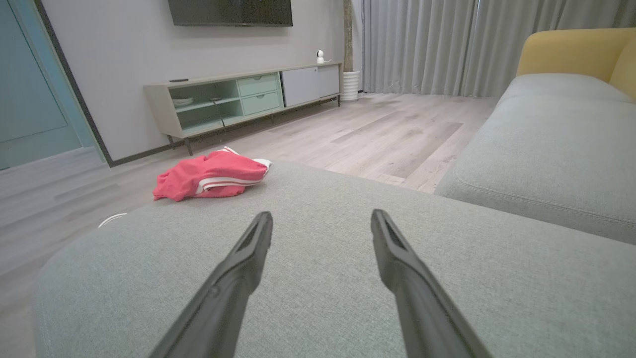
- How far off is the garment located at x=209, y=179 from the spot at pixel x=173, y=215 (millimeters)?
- about 83 mm
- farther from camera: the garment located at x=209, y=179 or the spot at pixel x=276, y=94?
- the spot at pixel x=276, y=94
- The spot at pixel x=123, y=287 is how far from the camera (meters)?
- about 0.28 m
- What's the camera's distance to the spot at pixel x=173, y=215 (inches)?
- about 16 in
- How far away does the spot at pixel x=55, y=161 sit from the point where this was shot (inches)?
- about 82 in
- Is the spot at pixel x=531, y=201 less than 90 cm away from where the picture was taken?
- yes
